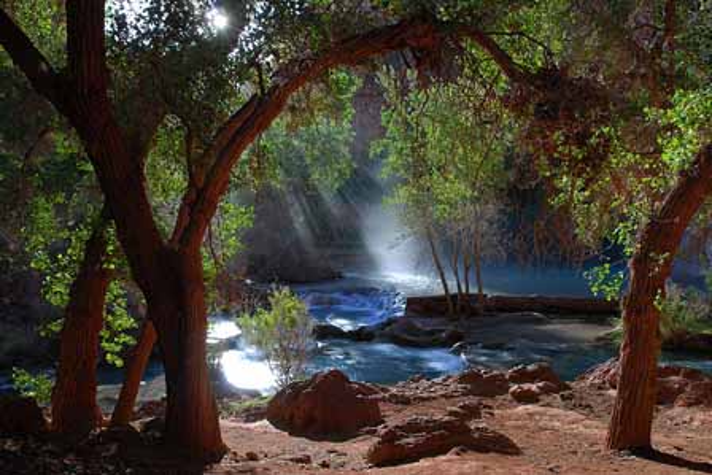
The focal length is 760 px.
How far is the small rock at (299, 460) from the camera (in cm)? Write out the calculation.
Opposite edges: (287, 459), (311, 459)
Actual span ≈ 23.1 cm
Span in the image = 311 − 287 = 24 px
Depth = focal length × actual span / span in the image = 760 × 23.1 / 24 = 731.5 cm
